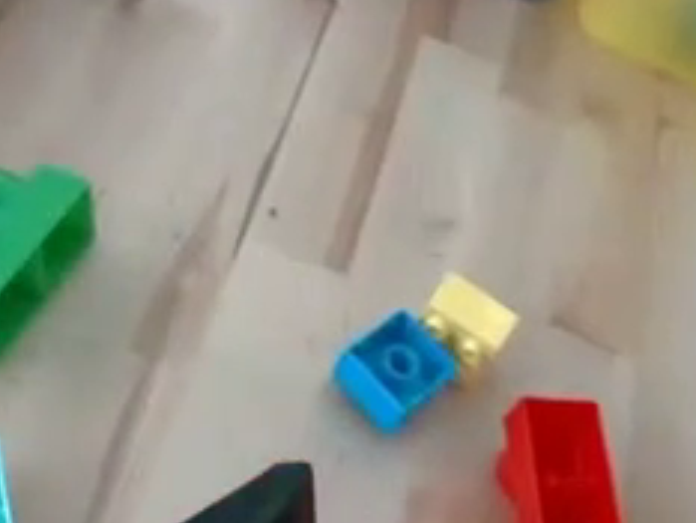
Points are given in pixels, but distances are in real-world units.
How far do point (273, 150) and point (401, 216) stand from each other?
6.1 cm

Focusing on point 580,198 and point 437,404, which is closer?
point 437,404

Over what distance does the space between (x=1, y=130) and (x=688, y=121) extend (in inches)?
13.24

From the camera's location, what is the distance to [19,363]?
0.341 meters

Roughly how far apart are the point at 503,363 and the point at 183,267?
132 mm

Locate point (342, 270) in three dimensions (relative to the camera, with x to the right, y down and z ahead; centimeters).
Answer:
(-0.1, 0.4, 39.6)

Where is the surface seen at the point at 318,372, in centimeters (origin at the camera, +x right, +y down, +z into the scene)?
(-1.0, 4.2, 36.7)

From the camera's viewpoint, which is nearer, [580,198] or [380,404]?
[380,404]

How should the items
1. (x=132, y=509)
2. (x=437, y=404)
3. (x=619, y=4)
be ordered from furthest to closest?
(x=619, y=4) > (x=437, y=404) > (x=132, y=509)

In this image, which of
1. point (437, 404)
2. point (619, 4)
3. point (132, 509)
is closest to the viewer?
point (132, 509)

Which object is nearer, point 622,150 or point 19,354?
point 19,354

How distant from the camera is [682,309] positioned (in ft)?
1.423

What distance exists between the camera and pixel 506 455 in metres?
0.347

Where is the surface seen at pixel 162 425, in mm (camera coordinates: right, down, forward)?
(-63, 57, 341)

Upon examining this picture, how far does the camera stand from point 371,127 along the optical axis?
1.456ft

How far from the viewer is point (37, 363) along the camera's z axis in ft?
1.123

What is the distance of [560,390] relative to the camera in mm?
391

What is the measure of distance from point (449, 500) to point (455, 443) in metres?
0.023

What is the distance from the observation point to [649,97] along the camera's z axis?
1.676ft

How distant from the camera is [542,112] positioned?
481 millimetres

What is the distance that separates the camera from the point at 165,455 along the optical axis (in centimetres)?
33.5

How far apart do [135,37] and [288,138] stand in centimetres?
7.9
